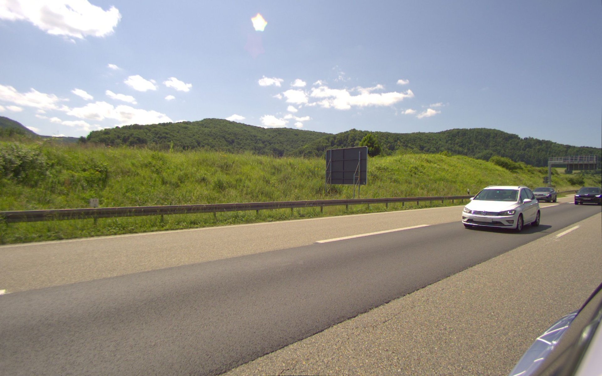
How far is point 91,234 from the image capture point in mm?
9117

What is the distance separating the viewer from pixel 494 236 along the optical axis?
9314mm

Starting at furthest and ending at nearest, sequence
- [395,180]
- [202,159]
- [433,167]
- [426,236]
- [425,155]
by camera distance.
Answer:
[425,155], [433,167], [395,180], [202,159], [426,236]

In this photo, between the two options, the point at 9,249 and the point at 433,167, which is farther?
the point at 433,167

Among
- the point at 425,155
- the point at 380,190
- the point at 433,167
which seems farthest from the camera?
the point at 425,155

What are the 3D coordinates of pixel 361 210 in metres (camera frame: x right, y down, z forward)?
(3.59, 1.40, 17.46)

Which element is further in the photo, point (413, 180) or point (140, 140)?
point (413, 180)

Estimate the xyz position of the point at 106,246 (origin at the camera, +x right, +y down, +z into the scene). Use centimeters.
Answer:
(-467, 145, 763)

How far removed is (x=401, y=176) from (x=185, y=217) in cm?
2343

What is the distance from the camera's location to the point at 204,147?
19.2 meters

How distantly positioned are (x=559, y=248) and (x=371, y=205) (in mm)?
11930

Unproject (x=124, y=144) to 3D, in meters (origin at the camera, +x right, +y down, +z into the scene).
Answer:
(-9.37, -2.10, 16.86)

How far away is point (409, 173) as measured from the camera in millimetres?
32151

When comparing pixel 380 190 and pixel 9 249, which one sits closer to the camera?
pixel 9 249

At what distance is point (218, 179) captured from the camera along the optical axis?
1686 cm

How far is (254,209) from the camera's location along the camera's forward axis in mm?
13384

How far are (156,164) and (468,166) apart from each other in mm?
45159

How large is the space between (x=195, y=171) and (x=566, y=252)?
15.8m

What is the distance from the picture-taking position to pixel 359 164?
2047cm

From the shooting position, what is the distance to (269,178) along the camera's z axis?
20005 mm

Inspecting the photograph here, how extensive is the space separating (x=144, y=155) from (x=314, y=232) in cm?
1131

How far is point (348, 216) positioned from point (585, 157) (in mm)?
88715

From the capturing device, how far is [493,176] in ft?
159
